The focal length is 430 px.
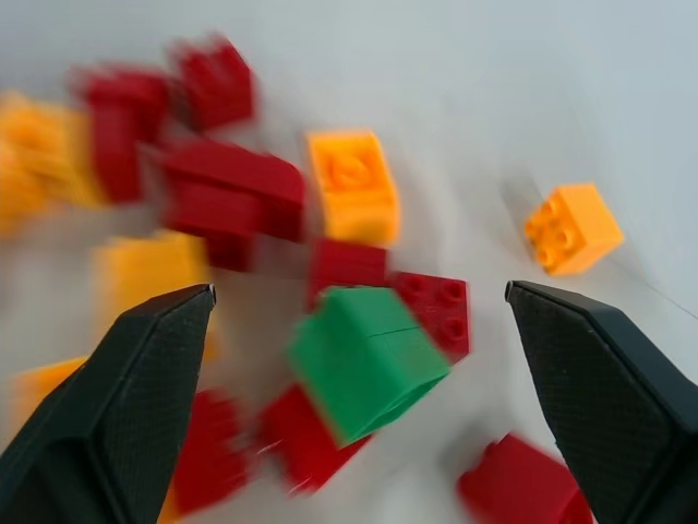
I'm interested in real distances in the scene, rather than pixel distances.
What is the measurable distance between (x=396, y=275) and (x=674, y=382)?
0.356 ft

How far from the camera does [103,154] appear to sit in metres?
0.155

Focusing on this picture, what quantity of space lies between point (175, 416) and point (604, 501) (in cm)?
7.5

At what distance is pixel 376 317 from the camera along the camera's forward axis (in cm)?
12.7

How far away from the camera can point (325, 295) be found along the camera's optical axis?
12.6 cm

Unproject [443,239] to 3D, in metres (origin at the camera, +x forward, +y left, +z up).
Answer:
(0.196, -0.046, 0.010)

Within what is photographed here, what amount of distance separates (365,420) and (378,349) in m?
0.019

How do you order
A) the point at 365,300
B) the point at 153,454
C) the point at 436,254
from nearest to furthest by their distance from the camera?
the point at 153,454 < the point at 365,300 < the point at 436,254

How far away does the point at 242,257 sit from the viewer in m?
0.164

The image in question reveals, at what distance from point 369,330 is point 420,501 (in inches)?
2.58

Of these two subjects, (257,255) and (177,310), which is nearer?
(177,310)

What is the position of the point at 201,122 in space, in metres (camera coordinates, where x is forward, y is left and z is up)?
(0.195, 0.064, 0.063)

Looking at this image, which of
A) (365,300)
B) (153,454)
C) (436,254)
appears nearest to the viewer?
(153,454)

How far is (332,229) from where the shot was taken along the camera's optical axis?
171 mm

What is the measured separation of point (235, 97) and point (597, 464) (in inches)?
7.34

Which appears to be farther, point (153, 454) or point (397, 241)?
point (397, 241)

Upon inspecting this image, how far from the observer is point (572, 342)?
77mm

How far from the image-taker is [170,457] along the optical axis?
77 mm

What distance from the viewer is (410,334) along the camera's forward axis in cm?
13.2

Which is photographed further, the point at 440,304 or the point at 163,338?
the point at 440,304

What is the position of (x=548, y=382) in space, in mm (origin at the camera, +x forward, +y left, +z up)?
(86, -41, -24)

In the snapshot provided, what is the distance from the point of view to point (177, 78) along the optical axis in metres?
0.191
